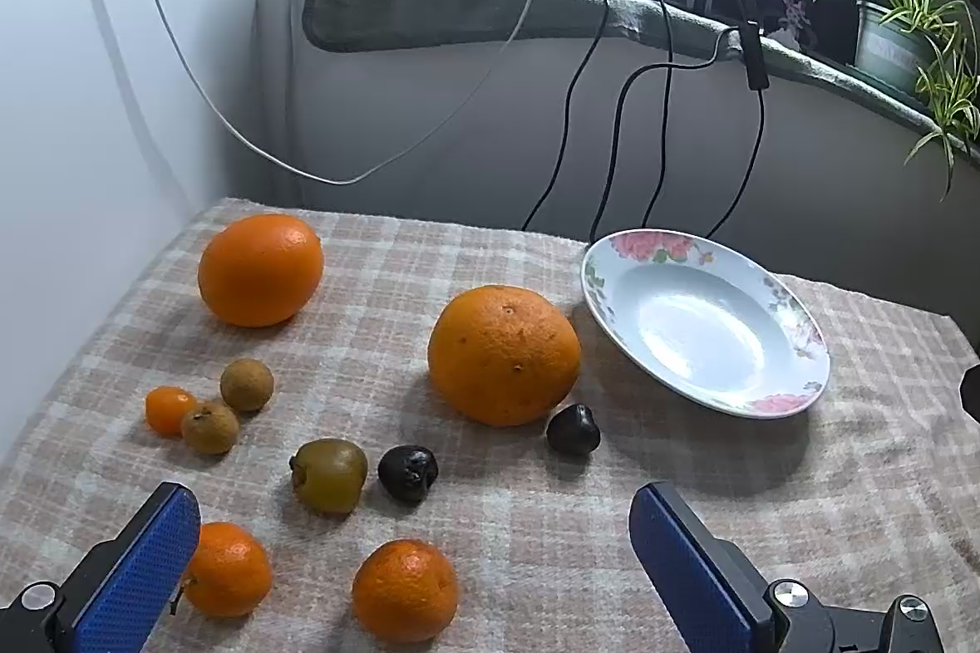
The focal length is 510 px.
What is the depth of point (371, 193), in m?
0.55
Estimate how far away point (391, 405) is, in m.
0.26
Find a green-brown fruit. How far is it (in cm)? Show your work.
Pixel: (331, 470)
Endpoints: (292, 476), (366, 476)
Apparent size = 366 − 292 = 74 px
True size ≈ 3.1 cm
Distance from the camera = focal length × true size ÷ apparent size = 510 × 3.1 ÷ 74 = 21.4 cm
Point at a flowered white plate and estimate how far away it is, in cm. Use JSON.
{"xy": [696, 313], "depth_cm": 31.5}
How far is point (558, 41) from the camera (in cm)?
40.8
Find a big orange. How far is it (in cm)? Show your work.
Pixel: (261, 268)
Endpoints: (261, 214), (261, 326)
Apparent size = 326 − 214 = 112 px
True size ≈ 6.5 cm
Distance from the camera = focal length × true size ÷ apparent size = 510 × 6.5 ÷ 112 = 29.6 cm
